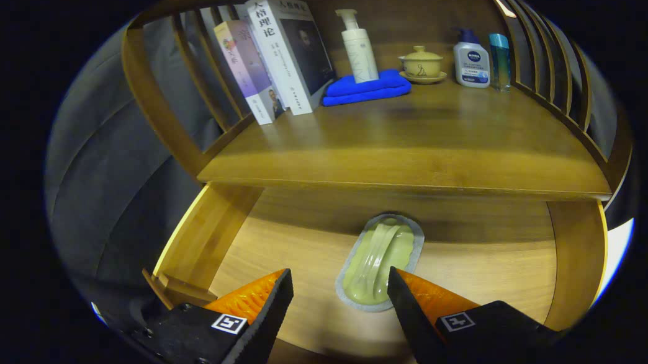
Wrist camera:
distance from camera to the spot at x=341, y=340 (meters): 0.151
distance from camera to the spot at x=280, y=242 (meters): 0.271
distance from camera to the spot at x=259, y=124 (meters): 0.324
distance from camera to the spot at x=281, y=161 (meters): 0.214
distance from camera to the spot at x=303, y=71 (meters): 0.261
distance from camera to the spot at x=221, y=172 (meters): 0.244
